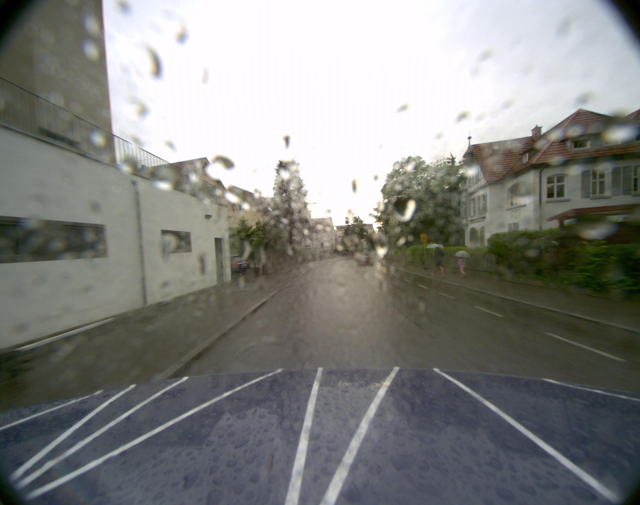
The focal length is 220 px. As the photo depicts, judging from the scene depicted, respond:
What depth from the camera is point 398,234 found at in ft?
119

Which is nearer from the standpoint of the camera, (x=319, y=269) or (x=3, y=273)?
(x=3, y=273)

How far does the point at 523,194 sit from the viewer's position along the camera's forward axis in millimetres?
19386

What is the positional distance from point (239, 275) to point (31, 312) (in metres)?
8.51

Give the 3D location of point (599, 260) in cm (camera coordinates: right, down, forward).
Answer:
(744, 15, 601)

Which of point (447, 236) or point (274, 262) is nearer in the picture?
point (274, 262)

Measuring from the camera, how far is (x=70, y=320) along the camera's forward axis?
4335mm

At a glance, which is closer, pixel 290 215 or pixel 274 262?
pixel 274 262

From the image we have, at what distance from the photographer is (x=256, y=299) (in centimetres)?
774

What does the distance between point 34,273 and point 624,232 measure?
46.7 feet

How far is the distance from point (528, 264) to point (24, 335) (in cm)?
1413

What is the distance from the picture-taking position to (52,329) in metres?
4.05

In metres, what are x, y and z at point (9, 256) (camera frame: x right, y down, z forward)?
(-7.20, 0.04, 5.18)

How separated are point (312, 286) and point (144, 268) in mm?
6740

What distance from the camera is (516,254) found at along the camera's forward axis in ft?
28.7

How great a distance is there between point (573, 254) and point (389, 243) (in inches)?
1325

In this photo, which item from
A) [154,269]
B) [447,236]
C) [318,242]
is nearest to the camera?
[154,269]

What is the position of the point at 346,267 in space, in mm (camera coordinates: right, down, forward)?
(2721, 1290, 23869)

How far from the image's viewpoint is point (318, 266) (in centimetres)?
2539

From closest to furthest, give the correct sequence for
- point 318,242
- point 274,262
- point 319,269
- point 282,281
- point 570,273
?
point 570,273
point 282,281
point 274,262
point 319,269
point 318,242

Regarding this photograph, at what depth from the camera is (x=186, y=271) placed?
7.85 metres

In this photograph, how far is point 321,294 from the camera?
8820mm

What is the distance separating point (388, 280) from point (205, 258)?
9353 millimetres
